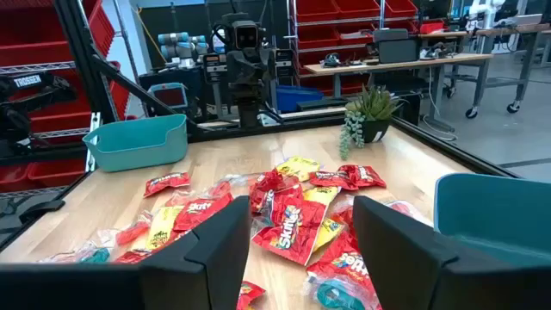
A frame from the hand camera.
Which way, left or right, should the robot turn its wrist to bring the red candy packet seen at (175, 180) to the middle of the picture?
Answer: left
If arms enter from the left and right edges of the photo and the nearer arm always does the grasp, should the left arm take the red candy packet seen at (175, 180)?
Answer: yes
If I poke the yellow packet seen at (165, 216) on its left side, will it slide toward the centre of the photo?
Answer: yes
